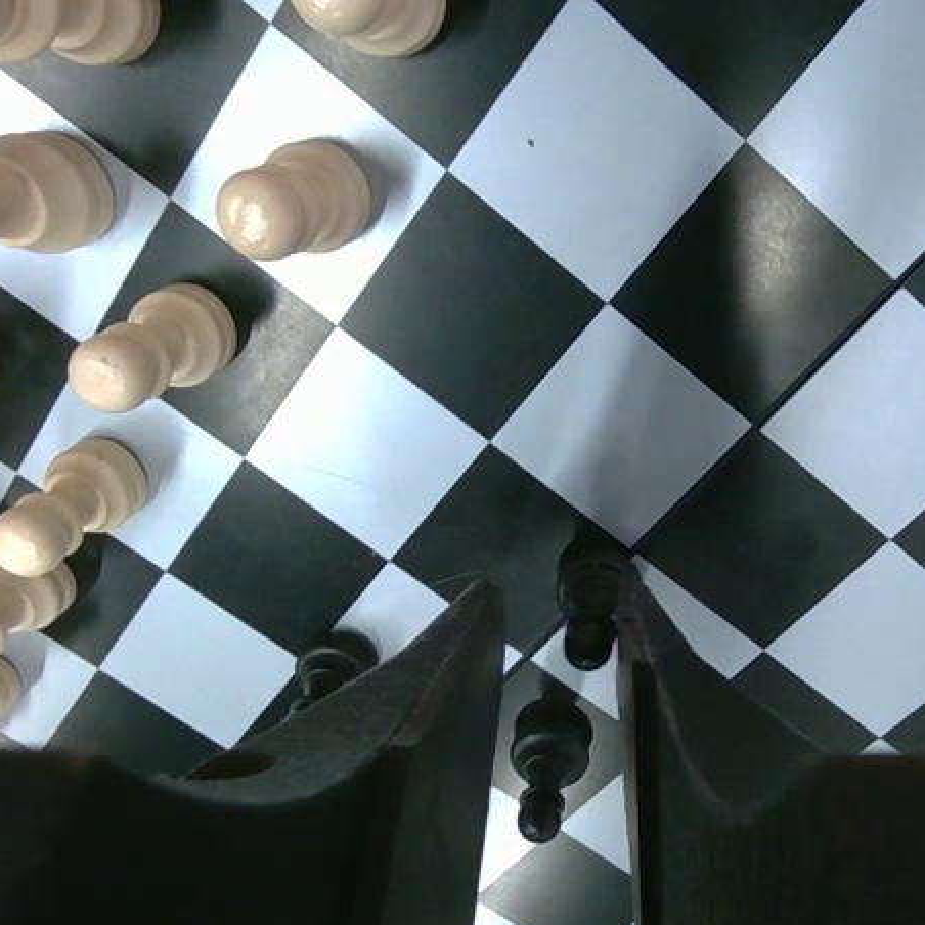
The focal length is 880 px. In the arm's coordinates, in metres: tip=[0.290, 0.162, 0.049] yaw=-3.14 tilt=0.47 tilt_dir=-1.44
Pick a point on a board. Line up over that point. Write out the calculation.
Board: pixel (840, 295)
Where the gripper would land: (561, 584)
Offset right in the picture ≈ 0.044 m
Offset up in the picture ≈ 0.050 m
Picture right, in the arm's axes = (cos(yaw), sin(yaw)) = (cos(-3.14), sin(-3.14)) = (-1.000, -0.002)
Picture up, in the arm's axes = (-sin(yaw), cos(yaw)) = (0.002, -1.000)
Move = offset right * picture right + offset up * picture up = 0.044 * (-1.000, -0.002) + 0.050 * (0.002, -1.000) = (-0.044, -0.050) m
Goal = tip + move = (0.290, 0.162) + (-0.044, -0.050) = (0.246, 0.112) m
Length of the move = sqrt((-0.044)^2 + (-0.050)^2) = 0.067 m
Lined up to begin with (within 0.02 m)? 0.067 >= 0.02, so no
